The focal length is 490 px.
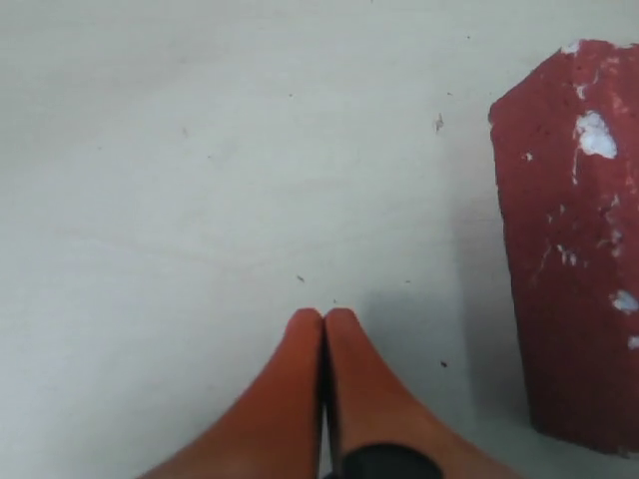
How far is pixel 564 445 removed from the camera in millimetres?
167

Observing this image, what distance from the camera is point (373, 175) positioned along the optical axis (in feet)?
0.587

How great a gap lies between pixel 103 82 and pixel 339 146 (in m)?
0.084

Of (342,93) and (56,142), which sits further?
(342,93)

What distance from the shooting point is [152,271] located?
0.510 ft

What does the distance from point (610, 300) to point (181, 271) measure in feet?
0.407

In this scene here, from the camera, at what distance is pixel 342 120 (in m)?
0.182

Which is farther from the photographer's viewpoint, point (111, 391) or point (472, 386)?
point (472, 386)

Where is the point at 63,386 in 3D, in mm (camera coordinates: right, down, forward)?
(-73, 49, 143)

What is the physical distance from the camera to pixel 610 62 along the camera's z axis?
15.0cm

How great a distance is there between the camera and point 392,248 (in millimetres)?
173

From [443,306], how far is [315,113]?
8.3 centimetres

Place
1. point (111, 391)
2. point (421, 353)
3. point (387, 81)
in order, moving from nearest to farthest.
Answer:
point (111, 391) < point (421, 353) < point (387, 81)

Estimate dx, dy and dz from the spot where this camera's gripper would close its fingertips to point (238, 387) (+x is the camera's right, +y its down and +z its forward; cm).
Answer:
(-2.6, 2.1, 3.2)

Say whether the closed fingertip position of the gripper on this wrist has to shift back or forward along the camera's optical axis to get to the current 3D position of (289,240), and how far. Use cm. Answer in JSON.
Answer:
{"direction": "forward", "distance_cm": 4.7}

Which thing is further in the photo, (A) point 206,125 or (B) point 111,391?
(A) point 206,125

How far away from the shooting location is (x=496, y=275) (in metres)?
0.178

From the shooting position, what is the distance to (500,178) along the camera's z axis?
0.604 feet

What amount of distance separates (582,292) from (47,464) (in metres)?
0.157

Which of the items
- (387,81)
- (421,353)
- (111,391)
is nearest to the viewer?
(111,391)

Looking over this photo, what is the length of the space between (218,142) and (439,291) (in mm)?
93

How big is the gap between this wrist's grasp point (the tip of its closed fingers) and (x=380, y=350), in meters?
0.049

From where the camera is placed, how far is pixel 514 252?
0.572 ft

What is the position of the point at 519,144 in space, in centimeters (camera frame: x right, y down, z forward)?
(7.0, -2.5, 17.2)

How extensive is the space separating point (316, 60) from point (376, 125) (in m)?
0.034

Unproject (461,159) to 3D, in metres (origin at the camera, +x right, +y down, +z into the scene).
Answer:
(0.055, -0.022, 0.187)

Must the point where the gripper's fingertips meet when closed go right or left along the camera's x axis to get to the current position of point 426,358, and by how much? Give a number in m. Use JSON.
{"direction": "right", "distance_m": 0.035}
